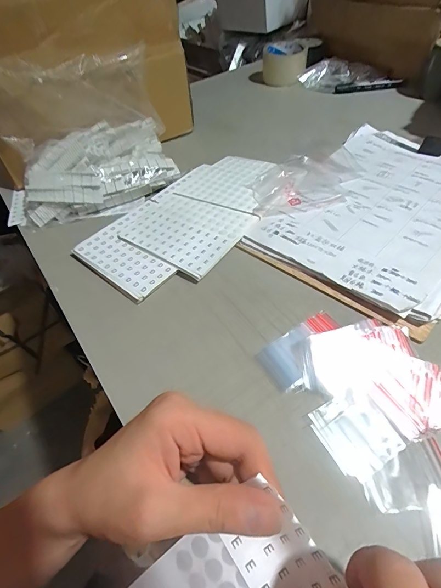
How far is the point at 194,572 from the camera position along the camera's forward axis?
0.586 feet

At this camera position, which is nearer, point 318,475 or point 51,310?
point 318,475

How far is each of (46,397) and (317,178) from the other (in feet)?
3.73

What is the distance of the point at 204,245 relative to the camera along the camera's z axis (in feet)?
1.20

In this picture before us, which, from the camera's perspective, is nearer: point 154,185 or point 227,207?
point 227,207

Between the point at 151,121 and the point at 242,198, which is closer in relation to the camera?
the point at 242,198

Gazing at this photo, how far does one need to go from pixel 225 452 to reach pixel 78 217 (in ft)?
1.24

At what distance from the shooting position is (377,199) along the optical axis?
400 millimetres

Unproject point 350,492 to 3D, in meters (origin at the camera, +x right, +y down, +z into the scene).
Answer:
(0.085, 0.129, 0.218)

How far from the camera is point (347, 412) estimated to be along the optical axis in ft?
0.80

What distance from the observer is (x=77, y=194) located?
42.9 centimetres

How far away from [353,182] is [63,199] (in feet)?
1.23

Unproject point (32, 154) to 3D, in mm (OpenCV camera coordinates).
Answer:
(-262, -194, 466)

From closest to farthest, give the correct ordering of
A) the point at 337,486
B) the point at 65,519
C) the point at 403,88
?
the point at 65,519, the point at 337,486, the point at 403,88

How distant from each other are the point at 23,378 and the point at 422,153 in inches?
46.00

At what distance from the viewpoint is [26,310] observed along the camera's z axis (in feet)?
2.99

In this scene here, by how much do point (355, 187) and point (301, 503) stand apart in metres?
0.35

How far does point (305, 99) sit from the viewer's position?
25.03 inches

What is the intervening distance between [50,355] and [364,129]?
1015 mm

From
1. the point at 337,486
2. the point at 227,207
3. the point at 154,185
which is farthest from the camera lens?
the point at 154,185

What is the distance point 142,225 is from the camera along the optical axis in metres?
0.40

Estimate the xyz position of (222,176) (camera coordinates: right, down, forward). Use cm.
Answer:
(0.3, -16.0, 45.4)

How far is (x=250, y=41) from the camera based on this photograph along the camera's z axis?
2.597 ft
